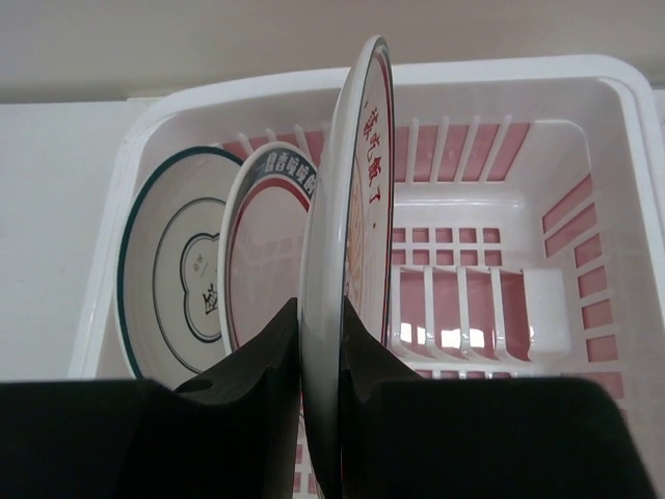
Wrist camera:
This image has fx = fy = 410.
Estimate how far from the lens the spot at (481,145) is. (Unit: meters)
approximately 0.292 m

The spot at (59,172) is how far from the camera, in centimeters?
approximately 43.9 cm

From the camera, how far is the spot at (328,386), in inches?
approximately 3.7 in

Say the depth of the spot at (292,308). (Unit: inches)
approximately 5.0 in

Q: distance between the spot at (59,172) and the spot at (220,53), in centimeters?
approximately 21.9 cm

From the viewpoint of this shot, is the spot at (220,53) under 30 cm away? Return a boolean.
false

